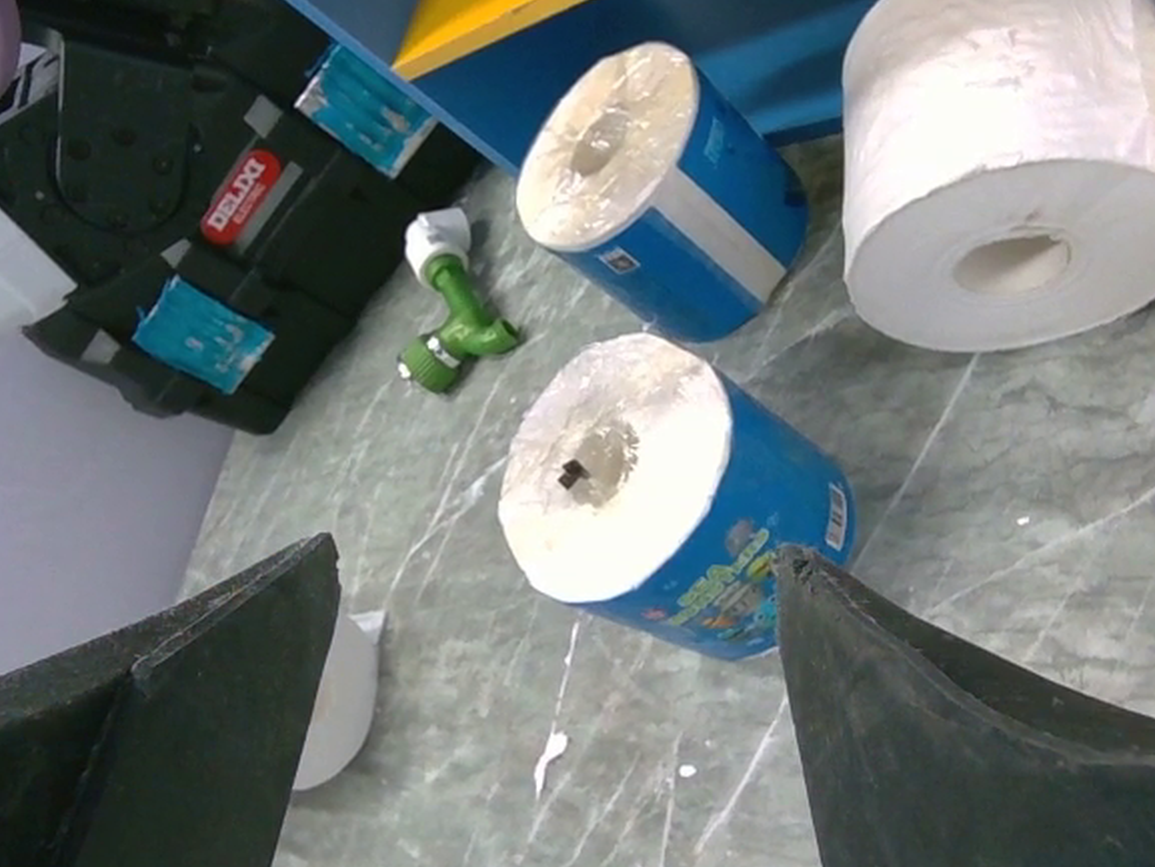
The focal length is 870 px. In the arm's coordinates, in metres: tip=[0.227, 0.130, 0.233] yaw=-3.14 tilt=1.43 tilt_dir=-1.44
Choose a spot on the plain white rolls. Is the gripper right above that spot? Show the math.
Plain white rolls: at (1019, 163)
Where the gripper would land: (1013, 744)
Offset right in the picture ~ 0.070 m
Offset up in the picture ~ 0.141 m
Picture right, in the arm's axes = (cos(yaw), sin(yaw)) = (cos(-3.14), sin(-3.14)) = (-1.000, -0.002)
Picture up, in the arm's axes = (-sin(yaw), cos(yaw)) = (0.002, -1.000)
Move = offset right * picture right + offset up * picture up = 0.070 * (-1.000, -0.002) + 0.141 * (0.002, -1.000) = (-0.070, -0.141) m
Goal = tip + move = (0.227, 0.130) + (-0.070, -0.141) = (0.157, -0.011) m
Length of the move = sqrt((-0.070)**2 + (-0.141)**2) = 0.157 m
Lined up (within 0.02 m)? 0.157 >= 0.02, so no
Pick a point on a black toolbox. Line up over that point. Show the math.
Black toolbox: at (199, 213)
Where the gripper would land: (1013, 744)
Offset right in the picture ~ -0.152 m
Offset up in the picture ~ 0.161 m
Picture right, in the arm's axes = (cos(yaw), sin(yaw)) = (cos(-3.14), sin(-3.14)) = (-1.000, -0.002)
Picture up, in the arm's axes = (-sin(yaw), cos(yaw)) = (0.002, -1.000)
Move = offset right * picture right + offset up * picture up = -0.152 * (-1.000, -0.002) + 0.161 * (0.002, -1.000) = (0.152, -0.161) m
Goal = tip + move = (0.227, 0.130) + (0.152, -0.161) = (0.379, -0.031) m
Length of the move = sqrt(0.152**2 + (-0.161)**2) = 0.221 m
Lined up before the move (within 0.02 m)? 0.221 >= 0.02, so no
